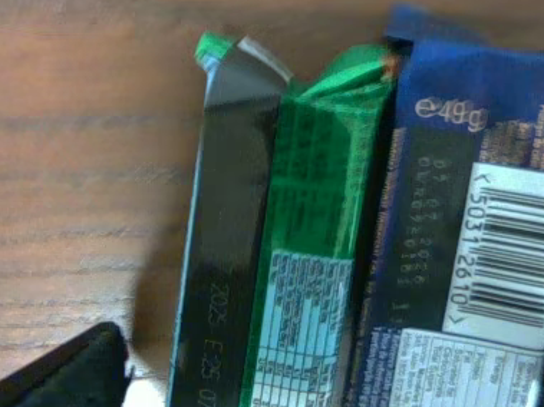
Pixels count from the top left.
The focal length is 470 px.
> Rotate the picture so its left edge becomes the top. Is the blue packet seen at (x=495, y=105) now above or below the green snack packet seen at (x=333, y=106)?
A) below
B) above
A
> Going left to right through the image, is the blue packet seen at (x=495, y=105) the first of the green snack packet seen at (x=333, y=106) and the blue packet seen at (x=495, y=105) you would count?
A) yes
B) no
B
